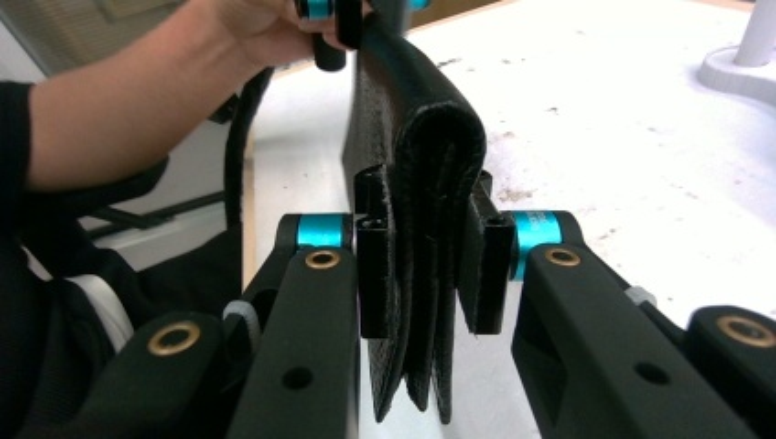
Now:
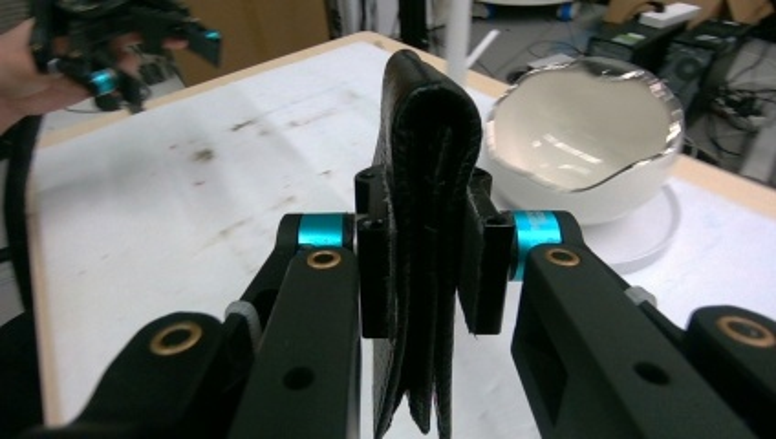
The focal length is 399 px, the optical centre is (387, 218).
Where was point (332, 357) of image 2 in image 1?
on the gripper
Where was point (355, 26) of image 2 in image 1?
out of view
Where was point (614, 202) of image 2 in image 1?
out of view
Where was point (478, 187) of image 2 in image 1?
on the gripper
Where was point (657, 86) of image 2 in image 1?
out of view
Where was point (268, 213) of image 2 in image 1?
hidden
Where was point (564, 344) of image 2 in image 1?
on the gripper
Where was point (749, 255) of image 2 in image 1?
out of view
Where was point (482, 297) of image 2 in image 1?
on the gripper
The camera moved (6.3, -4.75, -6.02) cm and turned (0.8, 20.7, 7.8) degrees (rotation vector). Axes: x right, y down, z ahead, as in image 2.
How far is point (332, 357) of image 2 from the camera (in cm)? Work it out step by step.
In image 1: it moves with the camera, so can't triangulate
Depth ≈ 5.3 cm
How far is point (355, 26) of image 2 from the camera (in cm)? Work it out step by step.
In image 1: out of view, so can't triangulate
Depth ≈ 142.7 cm
